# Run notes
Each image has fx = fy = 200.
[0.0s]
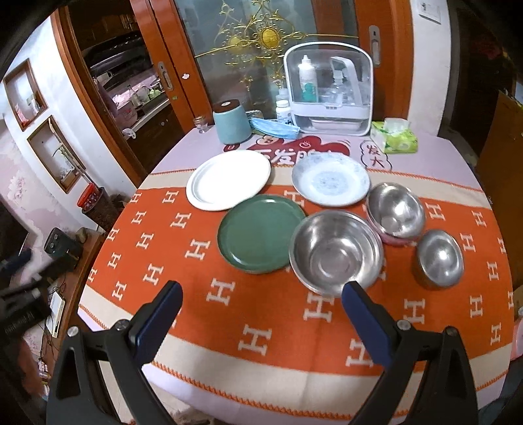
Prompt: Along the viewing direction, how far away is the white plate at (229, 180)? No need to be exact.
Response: approximately 51 centimeters

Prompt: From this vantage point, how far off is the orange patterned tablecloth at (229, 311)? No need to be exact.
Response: approximately 32 centimeters

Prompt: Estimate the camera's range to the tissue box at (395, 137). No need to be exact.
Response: approximately 43 centimeters

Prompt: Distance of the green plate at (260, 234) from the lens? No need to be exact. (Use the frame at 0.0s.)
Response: approximately 39 centimeters

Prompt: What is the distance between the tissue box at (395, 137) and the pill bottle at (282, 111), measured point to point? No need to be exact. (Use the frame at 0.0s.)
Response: approximately 36 centimeters

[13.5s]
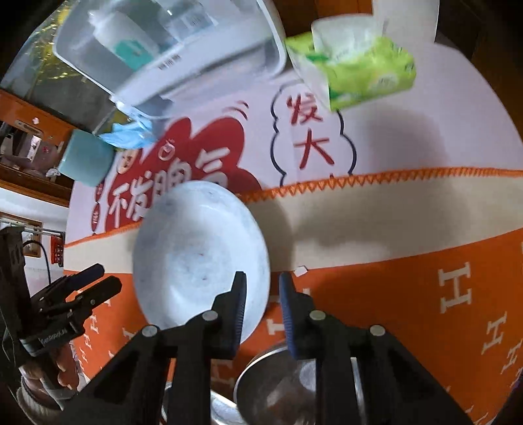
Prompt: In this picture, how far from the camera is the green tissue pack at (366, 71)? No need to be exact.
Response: approximately 14 centimeters

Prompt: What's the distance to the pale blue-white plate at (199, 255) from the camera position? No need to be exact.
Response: approximately 21 centimeters

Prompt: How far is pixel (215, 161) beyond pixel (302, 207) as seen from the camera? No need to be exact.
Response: approximately 5 centimeters

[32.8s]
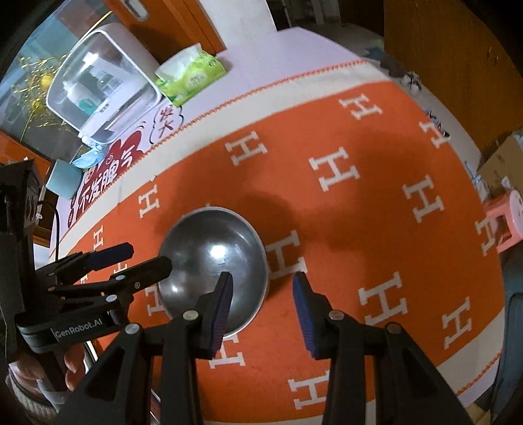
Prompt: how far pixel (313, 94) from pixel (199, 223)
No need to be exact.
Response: approximately 25 centimeters

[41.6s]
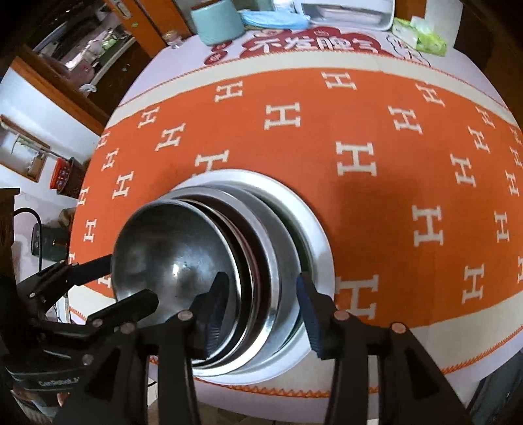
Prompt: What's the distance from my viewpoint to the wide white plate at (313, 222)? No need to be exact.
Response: approximately 17 centimeters

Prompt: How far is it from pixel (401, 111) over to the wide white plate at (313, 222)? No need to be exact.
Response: approximately 22 centimeters

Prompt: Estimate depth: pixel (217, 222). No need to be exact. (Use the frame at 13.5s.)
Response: approximately 20 centimeters

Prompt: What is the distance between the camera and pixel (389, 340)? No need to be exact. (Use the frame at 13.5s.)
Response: approximately 6 centimeters

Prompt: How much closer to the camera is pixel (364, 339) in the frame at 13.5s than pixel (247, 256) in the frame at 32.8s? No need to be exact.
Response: 10 centimeters

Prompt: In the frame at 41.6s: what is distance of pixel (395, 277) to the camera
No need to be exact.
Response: approximately 16 centimeters

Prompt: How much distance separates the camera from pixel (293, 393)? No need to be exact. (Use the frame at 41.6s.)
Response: approximately 15 centimeters

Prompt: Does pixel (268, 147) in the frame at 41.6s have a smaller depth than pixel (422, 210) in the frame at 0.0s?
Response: yes

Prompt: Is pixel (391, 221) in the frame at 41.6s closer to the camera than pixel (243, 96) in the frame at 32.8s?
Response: yes

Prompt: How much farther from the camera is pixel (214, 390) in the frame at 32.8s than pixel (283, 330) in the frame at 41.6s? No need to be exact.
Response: 4 centimeters

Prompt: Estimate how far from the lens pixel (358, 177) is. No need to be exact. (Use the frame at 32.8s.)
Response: approximately 19 centimeters

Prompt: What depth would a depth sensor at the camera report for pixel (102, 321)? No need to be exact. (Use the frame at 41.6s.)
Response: approximately 8 centimeters

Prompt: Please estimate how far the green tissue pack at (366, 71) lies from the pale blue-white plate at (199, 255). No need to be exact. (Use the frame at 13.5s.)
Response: approximately 26 centimeters

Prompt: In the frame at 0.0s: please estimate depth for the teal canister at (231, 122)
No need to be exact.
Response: approximately 56 centimeters

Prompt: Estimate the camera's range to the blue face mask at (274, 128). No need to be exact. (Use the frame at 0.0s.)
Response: approximately 59 centimeters

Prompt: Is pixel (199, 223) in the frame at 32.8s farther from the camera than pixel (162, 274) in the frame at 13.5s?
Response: no

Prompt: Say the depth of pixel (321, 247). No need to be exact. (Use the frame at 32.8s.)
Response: approximately 19 centimeters

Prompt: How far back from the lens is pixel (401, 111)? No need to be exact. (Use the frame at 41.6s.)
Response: approximately 20 centimeters

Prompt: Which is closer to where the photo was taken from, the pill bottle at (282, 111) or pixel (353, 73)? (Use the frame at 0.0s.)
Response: pixel (353, 73)

